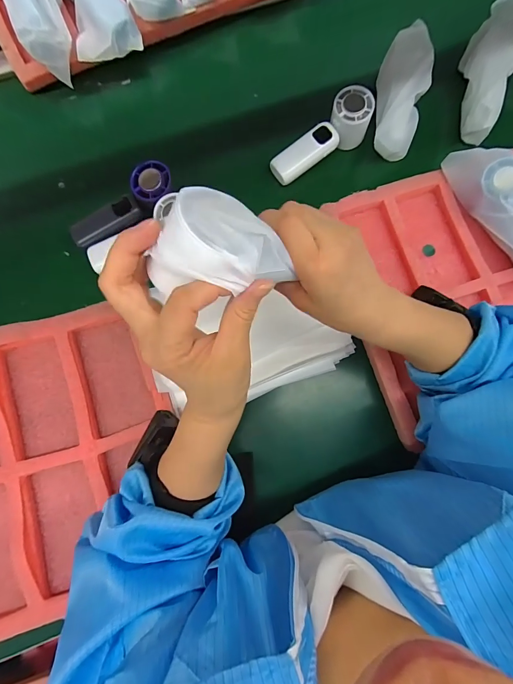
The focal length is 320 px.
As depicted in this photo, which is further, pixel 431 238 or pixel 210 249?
pixel 431 238

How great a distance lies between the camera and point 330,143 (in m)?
0.443

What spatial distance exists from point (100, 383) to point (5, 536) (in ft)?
0.639

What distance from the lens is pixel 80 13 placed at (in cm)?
45.3

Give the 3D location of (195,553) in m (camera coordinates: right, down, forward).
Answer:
(-0.056, 0.192, 0.293)

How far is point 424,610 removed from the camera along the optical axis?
0.615 ft

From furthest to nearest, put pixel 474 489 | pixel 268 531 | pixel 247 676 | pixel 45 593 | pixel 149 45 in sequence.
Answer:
1. pixel 149 45
2. pixel 45 593
3. pixel 268 531
4. pixel 474 489
5. pixel 247 676

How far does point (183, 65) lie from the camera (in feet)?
1.734

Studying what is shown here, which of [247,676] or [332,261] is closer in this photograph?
[247,676]

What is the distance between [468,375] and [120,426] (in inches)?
15.34

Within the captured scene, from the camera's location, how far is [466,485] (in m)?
0.234

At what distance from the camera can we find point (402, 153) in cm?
45.2

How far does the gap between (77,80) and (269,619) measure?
0.672 meters

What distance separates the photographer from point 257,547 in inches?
11.73

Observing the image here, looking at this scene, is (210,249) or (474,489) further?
(474,489)

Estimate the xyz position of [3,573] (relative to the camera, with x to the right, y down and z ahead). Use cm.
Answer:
(-28.4, 26.0, 36.1)

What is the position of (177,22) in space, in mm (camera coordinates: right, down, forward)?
(-117, -470, 473)

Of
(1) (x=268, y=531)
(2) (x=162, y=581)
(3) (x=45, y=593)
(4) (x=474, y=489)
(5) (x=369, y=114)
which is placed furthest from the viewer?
(5) (x=369, y=114)

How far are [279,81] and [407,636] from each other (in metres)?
0.756

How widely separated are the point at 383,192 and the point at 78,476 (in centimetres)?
53.1

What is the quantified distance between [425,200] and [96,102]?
0.528 metres

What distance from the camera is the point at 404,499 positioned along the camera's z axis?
267mm

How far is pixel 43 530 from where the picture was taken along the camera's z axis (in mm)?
379
